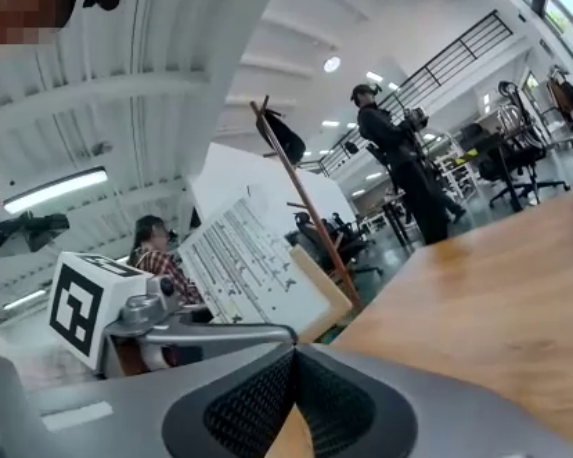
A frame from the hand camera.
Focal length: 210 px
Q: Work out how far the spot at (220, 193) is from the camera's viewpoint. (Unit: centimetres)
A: 321.0 centimetres
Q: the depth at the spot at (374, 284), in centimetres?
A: 212.9 centimetres
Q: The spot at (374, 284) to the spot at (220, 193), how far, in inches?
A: 100.5 inches
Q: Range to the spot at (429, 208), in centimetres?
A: 147.8 centimetres
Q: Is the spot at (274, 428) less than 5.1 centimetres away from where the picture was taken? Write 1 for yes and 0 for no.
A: 0
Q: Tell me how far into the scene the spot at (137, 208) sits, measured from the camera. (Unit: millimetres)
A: 3266 millimetres
